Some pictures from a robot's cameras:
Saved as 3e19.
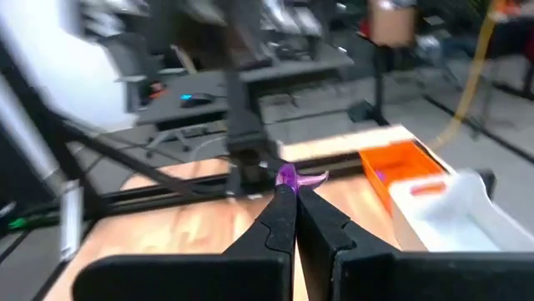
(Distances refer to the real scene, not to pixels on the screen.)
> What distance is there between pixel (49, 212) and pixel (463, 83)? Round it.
They're about 12 ft apart.
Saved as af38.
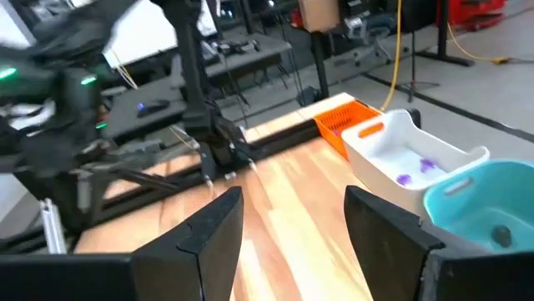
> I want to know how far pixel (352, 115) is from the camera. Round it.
2 ft or so.
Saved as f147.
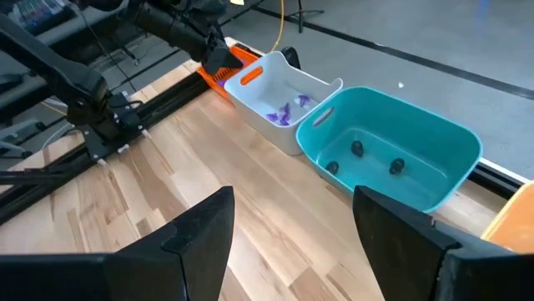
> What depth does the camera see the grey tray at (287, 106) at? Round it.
That's 2 ft.
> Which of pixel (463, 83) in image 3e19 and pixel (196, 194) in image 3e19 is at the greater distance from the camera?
The farther one is pixel (463, 83) in image 3e19.
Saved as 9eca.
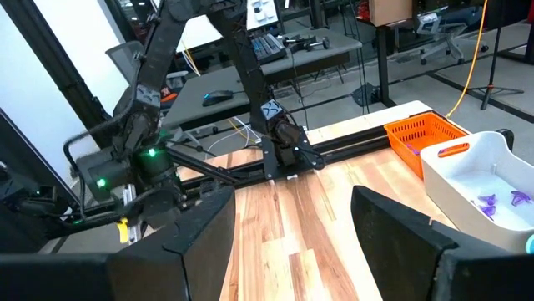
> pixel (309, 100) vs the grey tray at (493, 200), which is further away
It would be pixel (309, 100).
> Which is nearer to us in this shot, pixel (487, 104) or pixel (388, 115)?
Going with pixel (388, 115).
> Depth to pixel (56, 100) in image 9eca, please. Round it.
8 ft or so.
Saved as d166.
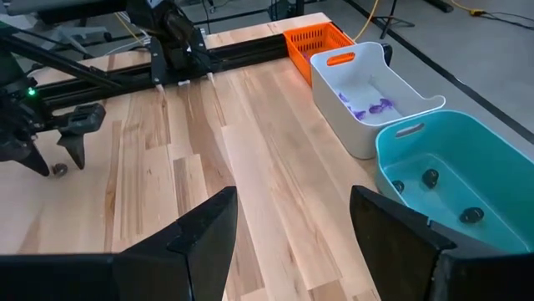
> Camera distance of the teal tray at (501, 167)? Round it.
It's 1 ft away.
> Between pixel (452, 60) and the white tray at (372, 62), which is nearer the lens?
Looks like the white tray at (372, 62).
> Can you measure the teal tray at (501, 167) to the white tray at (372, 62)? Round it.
I'd say 1 ft.
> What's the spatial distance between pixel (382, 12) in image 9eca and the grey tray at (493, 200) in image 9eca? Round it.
7 ft
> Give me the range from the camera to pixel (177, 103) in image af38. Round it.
Depth: 3 ft.
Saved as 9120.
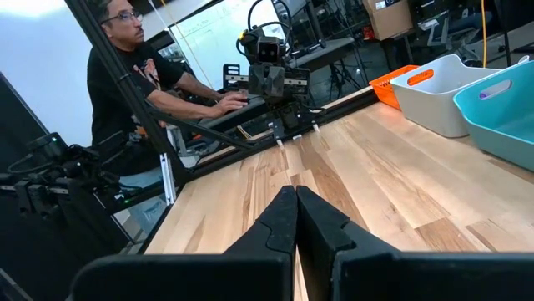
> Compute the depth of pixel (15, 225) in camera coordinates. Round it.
It's 6 ft away.
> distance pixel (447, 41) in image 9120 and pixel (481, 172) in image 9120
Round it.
Straight line: 11 ft.
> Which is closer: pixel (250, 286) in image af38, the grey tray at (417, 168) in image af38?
Pixel (250, 286) in image af38 is nearer.
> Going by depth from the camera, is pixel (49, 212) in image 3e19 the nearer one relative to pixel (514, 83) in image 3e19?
yes
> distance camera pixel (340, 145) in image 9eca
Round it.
2 ft from the camera.
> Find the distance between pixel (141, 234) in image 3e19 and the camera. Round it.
That's 2 ft.
